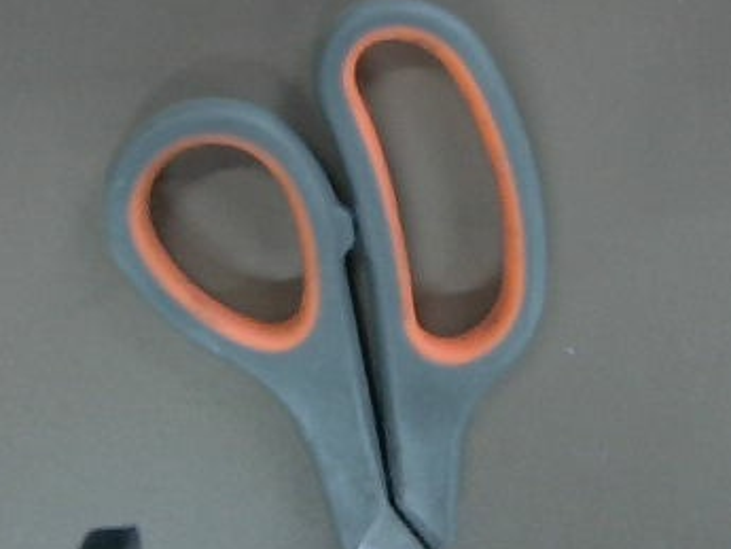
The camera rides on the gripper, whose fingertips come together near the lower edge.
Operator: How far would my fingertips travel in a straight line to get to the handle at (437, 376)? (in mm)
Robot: Close to 35 mm.
